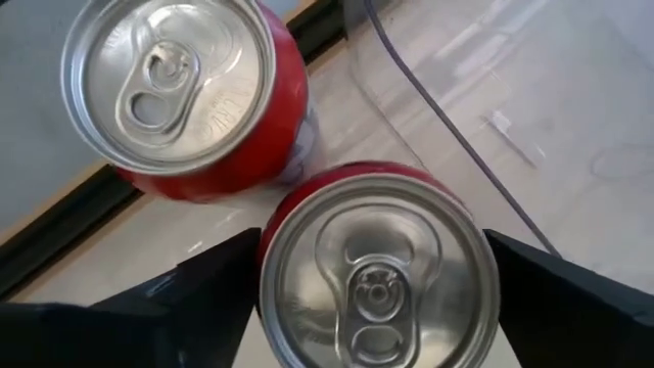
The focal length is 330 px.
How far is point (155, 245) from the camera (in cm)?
20.1
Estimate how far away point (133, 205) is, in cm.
20.2
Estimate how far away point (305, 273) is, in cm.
8.1
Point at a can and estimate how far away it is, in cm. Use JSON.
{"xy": [380, 281], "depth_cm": 7.9}
